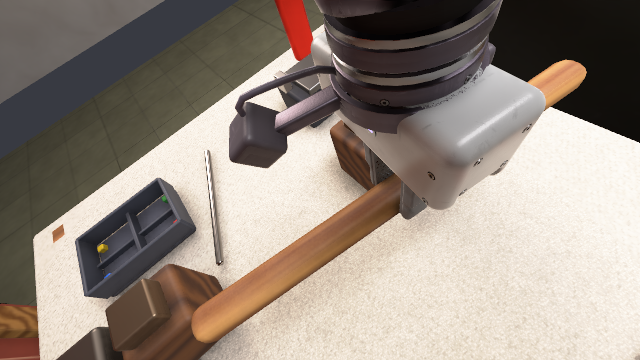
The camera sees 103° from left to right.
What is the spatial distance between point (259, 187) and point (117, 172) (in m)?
1.867

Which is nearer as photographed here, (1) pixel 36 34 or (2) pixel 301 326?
(2) pixel 301 326

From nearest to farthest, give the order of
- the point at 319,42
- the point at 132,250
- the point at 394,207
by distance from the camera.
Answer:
1. the point at 319,42
2. the point at 394,207
3. the point at 132,250

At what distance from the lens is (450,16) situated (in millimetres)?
78

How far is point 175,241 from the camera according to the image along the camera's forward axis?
0.510 m

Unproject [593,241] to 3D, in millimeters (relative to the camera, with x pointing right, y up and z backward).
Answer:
(389, -87, -366)

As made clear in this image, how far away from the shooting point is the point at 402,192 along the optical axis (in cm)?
18.8

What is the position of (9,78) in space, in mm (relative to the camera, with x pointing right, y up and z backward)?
(-3526, 1153, -2920)

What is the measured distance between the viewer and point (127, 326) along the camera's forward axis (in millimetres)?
306

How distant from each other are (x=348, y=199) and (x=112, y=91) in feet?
9.833

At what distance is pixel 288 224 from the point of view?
1.624 ft

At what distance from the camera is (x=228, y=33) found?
2495 mm

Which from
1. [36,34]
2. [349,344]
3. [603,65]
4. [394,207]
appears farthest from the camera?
[36,34]

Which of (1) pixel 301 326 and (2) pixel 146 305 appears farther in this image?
(1) pixel 301 326

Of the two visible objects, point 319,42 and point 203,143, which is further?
point 203,143

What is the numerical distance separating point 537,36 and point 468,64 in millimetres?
849

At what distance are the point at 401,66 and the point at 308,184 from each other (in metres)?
0.448

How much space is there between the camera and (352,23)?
87 millimetres

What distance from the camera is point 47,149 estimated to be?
2245mm

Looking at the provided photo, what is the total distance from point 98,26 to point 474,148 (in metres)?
4.487

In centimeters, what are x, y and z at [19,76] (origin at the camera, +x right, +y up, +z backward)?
(-345.7, 119.1, -295.9)

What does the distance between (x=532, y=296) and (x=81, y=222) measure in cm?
92.5

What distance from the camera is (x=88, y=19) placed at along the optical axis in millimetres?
3034
